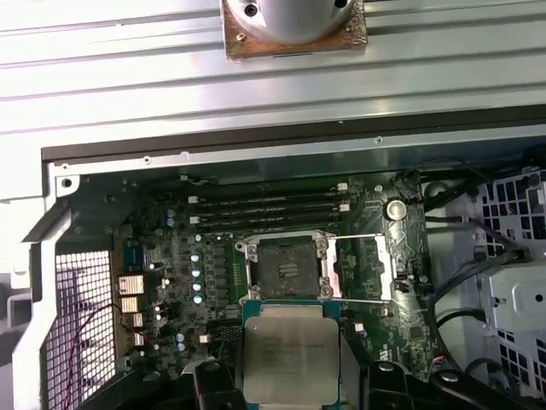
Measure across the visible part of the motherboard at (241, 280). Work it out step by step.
Real size ≈ 30.3 cm
Opposite edges: (118, 284), (430, 275)
Size in pixels = √((430 - 118)² + (284 - 275)²) = 312 px
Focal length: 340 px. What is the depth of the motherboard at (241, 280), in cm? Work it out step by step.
Depth = focal length × real size / size in pixels = 340 × 30.3 / 312 = 33.0 cm
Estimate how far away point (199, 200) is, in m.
0.338
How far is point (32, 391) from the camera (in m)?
0.194
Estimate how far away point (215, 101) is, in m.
0.377
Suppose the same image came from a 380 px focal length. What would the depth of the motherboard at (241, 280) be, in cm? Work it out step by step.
Depth = focal length × real size / size in pixels = 380 × 30.3 / 312 = 36.9 cm
